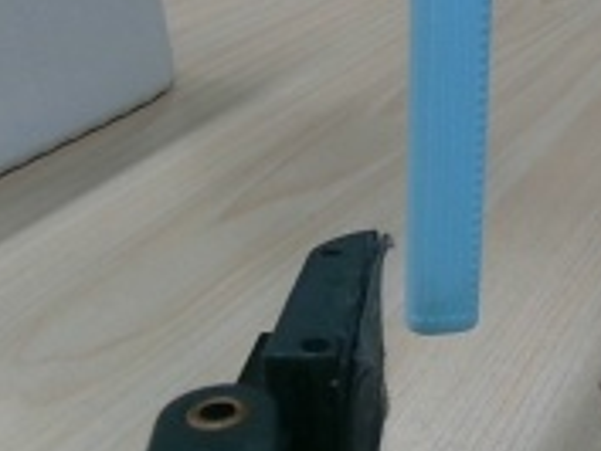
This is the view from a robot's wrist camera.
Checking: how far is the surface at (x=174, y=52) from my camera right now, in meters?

0.346 meters

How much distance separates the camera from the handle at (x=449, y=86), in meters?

0.103 meters

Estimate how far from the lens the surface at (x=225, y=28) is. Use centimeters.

36.6 centimeters

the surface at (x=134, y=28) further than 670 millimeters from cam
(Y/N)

N

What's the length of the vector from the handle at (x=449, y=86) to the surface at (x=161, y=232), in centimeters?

15.0 centimeters

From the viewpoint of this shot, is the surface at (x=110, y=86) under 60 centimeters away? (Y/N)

Y

